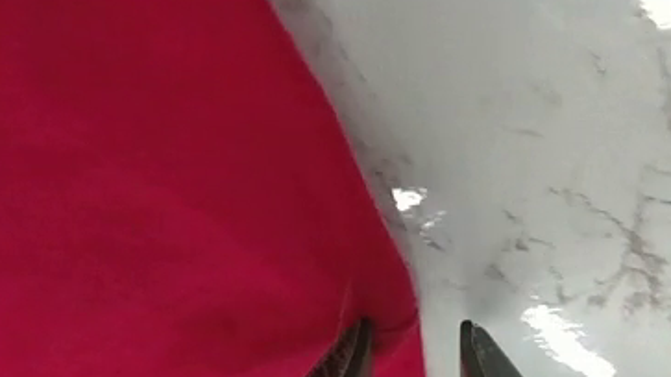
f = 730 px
[request] How far forward along the tool axis does the red cloth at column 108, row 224 sit relative to the gripper's fingertips (inches)?
[reply] 0.4 inches.
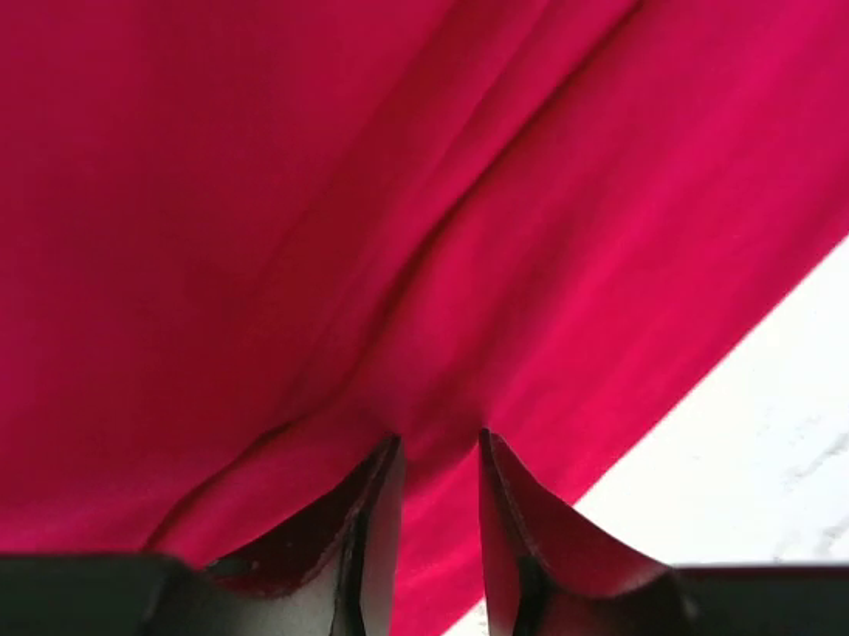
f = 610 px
[request] How far forward along the tool axis does the red cloth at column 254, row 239 sit relative to the gripper's fingertips (inches)?
[reply] 0.4 inches.
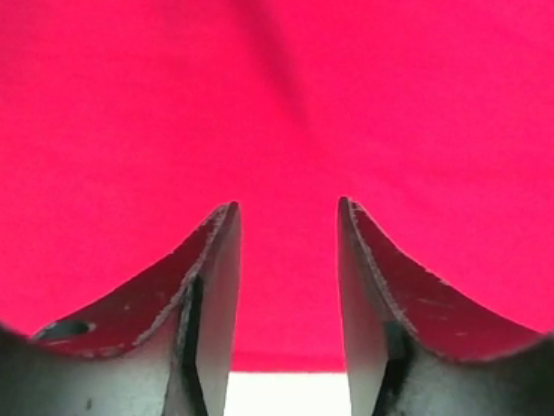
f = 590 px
[request] How far forward along the tool axis does the red cloth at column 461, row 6 sit relative to the gripper's fingertips (inches)?
[reply] 5.6 inches.
